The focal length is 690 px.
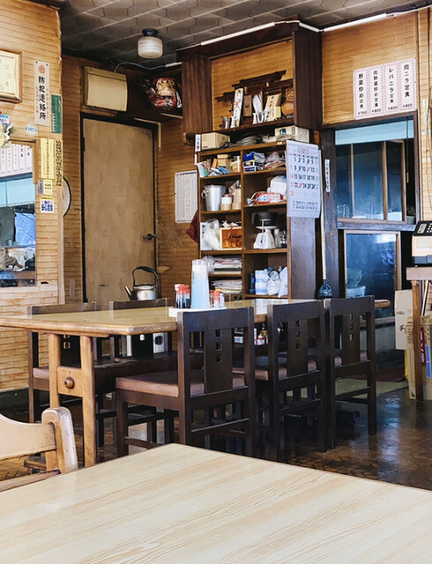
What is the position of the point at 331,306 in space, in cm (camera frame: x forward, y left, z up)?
(401, -66, -14)

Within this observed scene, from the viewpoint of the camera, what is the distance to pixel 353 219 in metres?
7.06

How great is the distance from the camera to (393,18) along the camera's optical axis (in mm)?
5945

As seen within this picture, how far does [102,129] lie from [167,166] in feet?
2.97

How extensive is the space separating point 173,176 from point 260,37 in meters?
2.07

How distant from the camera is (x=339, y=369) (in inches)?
164

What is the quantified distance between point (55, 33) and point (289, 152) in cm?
221

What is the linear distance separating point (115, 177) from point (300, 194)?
232cm

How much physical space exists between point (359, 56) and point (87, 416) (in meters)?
4.31

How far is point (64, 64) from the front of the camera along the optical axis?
6.95 metres

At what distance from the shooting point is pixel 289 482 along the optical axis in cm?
112

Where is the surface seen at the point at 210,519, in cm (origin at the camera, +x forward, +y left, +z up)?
(96, 1, -33)

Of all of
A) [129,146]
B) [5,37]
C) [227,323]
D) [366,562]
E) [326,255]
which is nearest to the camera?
[366,562]

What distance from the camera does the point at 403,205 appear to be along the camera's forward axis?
25.6 ft

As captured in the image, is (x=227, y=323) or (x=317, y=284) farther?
(x=317, y=284)

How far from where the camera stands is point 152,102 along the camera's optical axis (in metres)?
7.38

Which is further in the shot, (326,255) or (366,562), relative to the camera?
(326,255)

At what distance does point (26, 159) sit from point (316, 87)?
2.67 metres

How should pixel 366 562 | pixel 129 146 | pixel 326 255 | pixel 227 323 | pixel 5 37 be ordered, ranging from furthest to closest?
pixel 129 146, pixel 326 255, pixel 5 37, pixel 227 323, pixel 366 562

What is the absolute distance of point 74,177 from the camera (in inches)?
278

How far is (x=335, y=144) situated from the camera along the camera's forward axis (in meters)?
6.60

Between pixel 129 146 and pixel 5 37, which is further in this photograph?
pixel 129 146

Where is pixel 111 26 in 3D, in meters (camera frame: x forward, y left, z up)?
(6.39, 0.96, 2.35)
